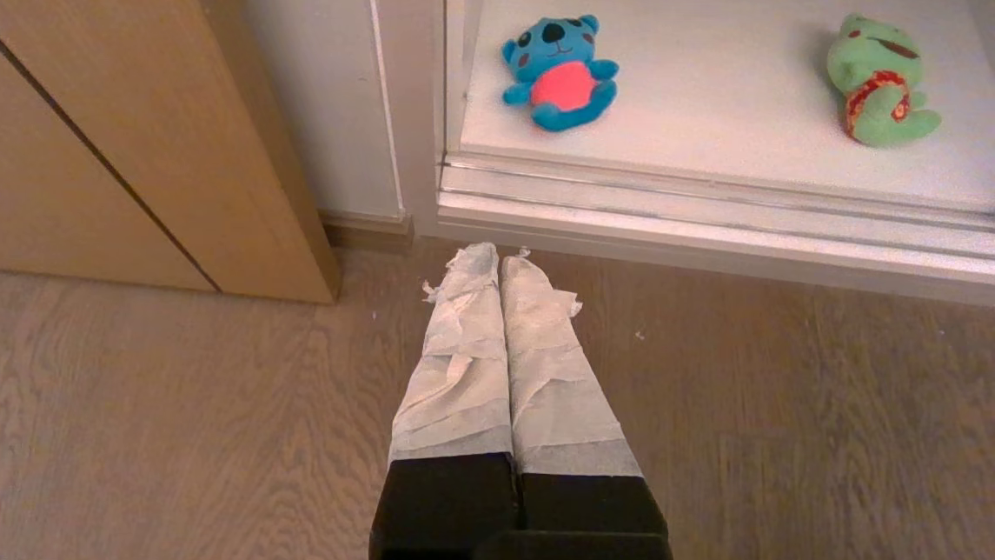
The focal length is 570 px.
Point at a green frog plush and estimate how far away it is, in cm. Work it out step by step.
Location: (873, 51)
Endpoints: (857, 14), (900, 143)
Size in the image = √((900 - 857)² + (143 - 14)²) = 136 px
Actual size ≈ 18.9 cm
Depth = focal length · actual size / size in the image = 570 · 18.9 / 136 = 79.2 cm
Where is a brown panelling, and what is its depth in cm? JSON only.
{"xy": [131, 41], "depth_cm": 36.6}
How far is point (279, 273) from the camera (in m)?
0.690
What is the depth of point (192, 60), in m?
0.376
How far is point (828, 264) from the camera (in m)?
0.745
